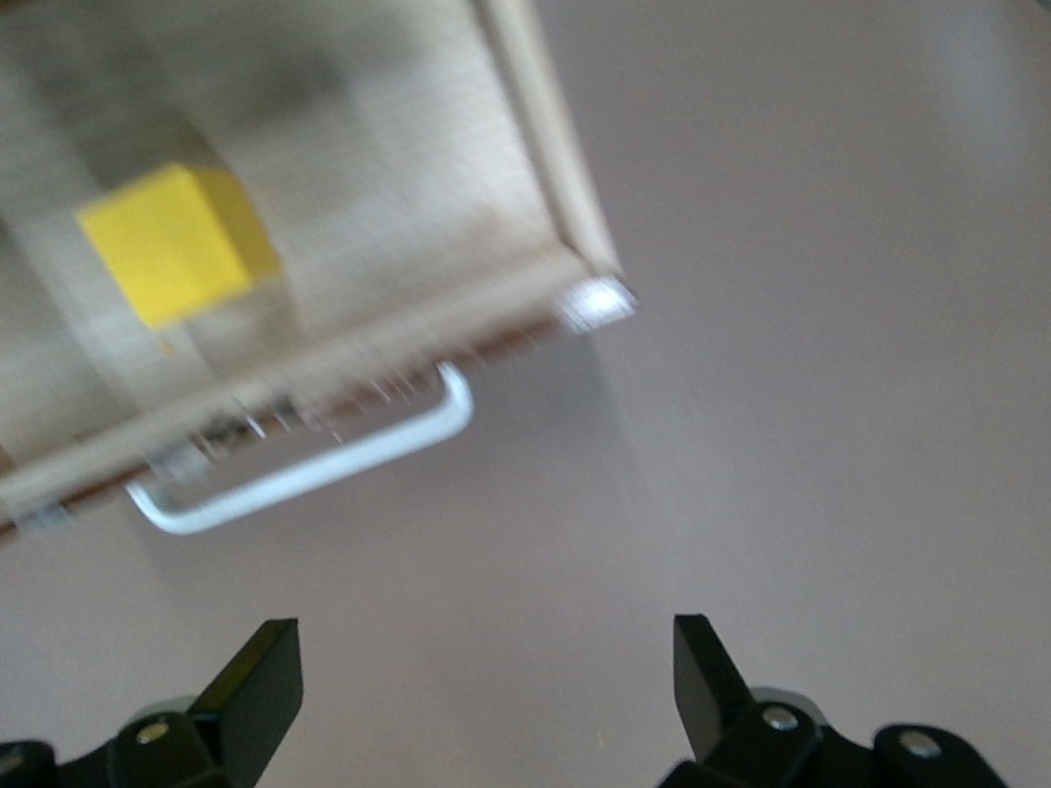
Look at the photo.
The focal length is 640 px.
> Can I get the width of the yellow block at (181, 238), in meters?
0.065m
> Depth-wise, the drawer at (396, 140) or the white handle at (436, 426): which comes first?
the drawer
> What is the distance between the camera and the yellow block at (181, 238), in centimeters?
24.6cm
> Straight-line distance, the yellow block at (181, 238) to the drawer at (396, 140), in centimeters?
10.2cm
